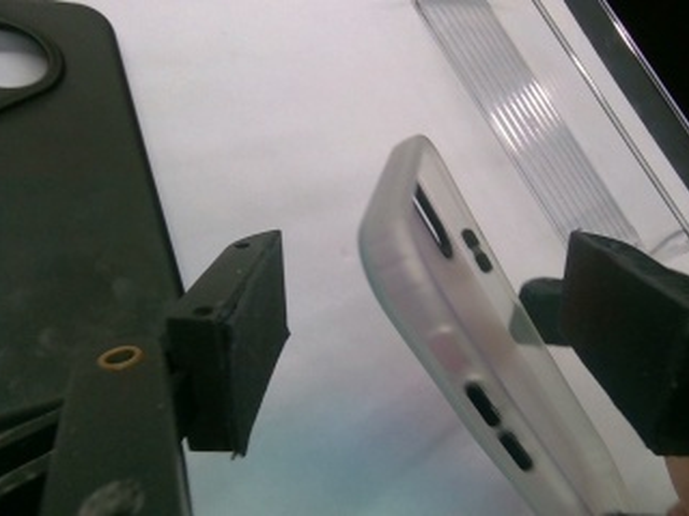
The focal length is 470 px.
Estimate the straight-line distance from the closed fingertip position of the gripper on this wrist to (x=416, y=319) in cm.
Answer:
3.0

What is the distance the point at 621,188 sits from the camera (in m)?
0.38

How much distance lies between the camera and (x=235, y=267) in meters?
0.09

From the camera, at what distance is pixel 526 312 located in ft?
0.51

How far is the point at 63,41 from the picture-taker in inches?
7.67

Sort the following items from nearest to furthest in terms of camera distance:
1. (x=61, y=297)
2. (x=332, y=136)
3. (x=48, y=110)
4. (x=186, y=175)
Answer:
(x=61, y=297) < (x=48, y=110) < (x=186, y=175) < (x=332, y=136)

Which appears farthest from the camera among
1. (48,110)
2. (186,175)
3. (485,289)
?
(186,175)

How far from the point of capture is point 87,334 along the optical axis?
0.16 meters

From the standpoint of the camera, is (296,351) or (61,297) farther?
(296,351)

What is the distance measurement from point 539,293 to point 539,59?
321 millimetres

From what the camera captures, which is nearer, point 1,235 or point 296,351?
point 1,235

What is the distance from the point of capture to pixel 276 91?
25.0 centimetres

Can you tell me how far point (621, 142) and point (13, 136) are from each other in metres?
0.44

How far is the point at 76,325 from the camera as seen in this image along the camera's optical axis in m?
0.16

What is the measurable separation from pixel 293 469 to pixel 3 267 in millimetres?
121

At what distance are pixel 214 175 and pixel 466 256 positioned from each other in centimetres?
13.0

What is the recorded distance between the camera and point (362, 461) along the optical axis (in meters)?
0.19

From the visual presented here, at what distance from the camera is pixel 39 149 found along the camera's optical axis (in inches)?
6.87

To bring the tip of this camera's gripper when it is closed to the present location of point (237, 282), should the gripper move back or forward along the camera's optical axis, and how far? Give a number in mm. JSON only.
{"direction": "back", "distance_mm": 29}

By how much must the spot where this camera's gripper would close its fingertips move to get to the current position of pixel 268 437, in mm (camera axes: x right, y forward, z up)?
(-47, 71, -67)

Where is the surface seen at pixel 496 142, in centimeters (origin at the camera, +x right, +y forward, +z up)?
(10.7, 32.0, 8.1)

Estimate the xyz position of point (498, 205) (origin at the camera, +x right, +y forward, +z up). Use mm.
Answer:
(100, 297, 34)

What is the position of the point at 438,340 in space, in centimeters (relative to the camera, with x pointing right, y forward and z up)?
(1.7, 8.2, -1.5)

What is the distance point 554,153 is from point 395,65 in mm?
143

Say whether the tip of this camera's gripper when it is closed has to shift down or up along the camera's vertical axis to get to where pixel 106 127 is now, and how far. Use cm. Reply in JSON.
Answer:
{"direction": "up", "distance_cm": 5.3}

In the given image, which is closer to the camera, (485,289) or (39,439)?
(39,439)

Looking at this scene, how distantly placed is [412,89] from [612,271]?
24.2 cm
